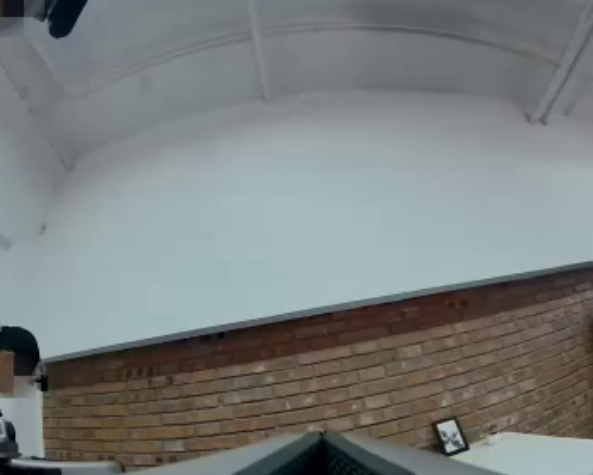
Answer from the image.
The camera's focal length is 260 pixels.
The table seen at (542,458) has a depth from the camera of 0.33 metres.
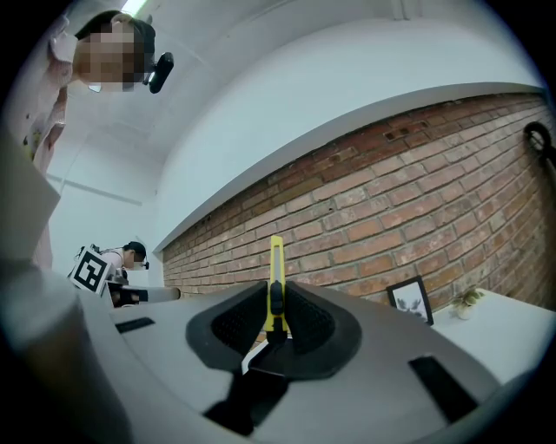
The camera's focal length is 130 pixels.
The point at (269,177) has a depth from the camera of 0.62 metres.
